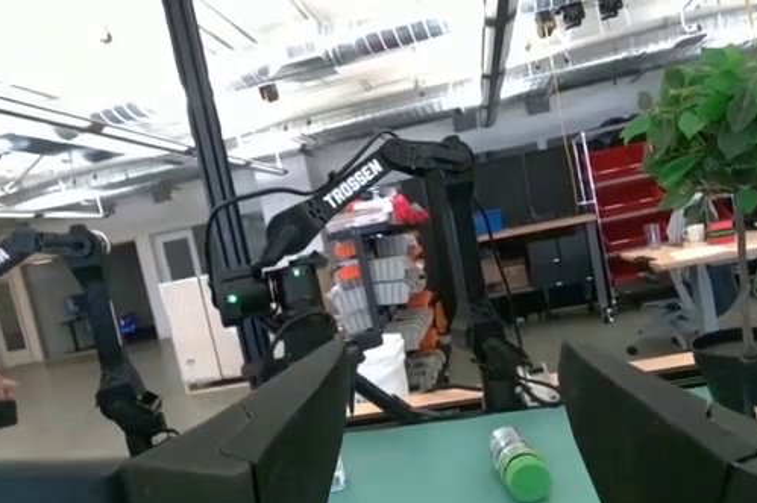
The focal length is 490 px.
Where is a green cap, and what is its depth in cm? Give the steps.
Pixel: (527, 471)
Edges: (508, 488), (546, 469)
Size in pixels = √((546 − 508)² + (488 − 469)²) = 42 px
Physical size ≈ 4.4 cm
Depth = focal length × physical size / size in pixels = 490 × 4.4 / 42 = 51.3 cm
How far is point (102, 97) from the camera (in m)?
3.718
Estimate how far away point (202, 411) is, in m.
3.199
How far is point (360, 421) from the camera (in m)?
0.795
